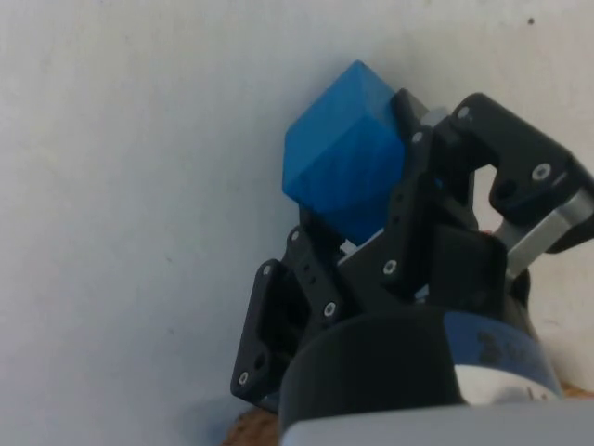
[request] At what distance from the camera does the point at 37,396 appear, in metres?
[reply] 0.445 m
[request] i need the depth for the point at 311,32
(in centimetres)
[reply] 25.9 cm
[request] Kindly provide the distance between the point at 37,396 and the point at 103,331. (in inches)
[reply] 4.1 in
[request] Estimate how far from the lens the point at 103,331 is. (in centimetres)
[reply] 39.4 cm
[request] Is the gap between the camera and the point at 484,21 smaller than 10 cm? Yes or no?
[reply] no
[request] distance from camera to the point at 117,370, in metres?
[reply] 0.422 m
